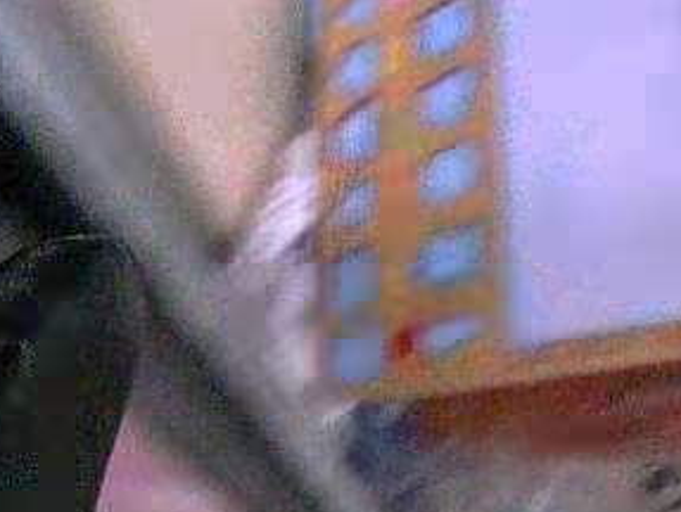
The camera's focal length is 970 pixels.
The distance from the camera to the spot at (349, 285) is 41 cm.
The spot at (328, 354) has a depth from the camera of 40 cm.
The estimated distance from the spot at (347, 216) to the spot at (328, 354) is 6 cm.
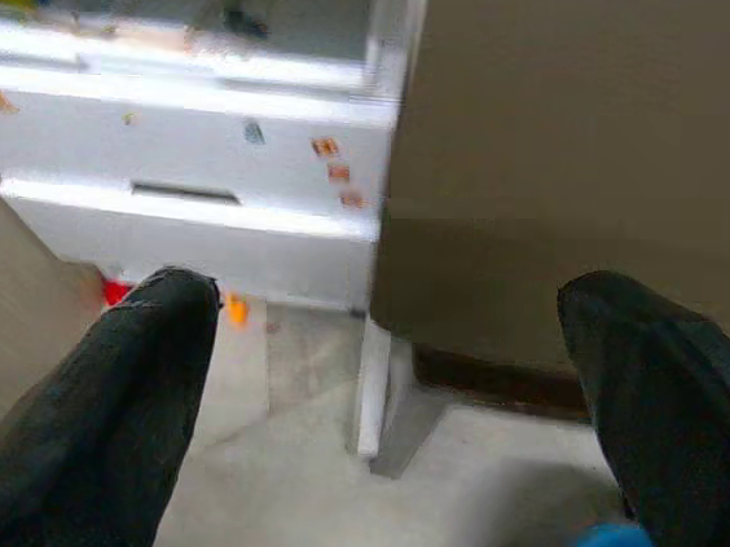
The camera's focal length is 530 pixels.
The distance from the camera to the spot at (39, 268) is 65 cm.
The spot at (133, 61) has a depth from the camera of 43 cm.
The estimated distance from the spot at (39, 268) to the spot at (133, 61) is 36 cm.
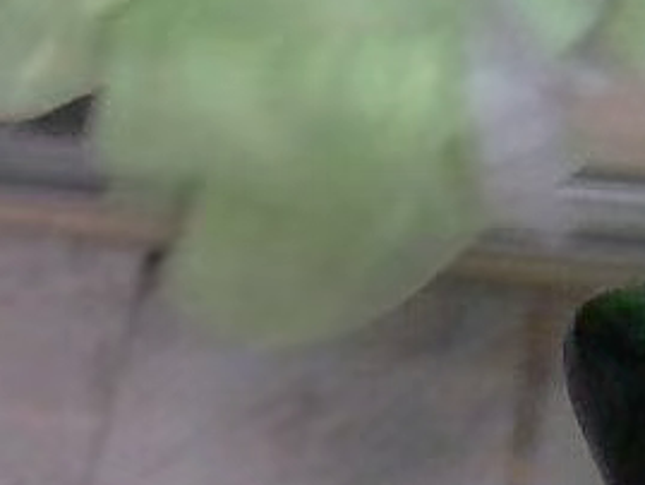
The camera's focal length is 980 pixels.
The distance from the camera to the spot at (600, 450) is 10 cm.
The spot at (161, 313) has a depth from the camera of 71 cm.
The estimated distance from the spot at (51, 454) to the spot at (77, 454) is 2 cm.
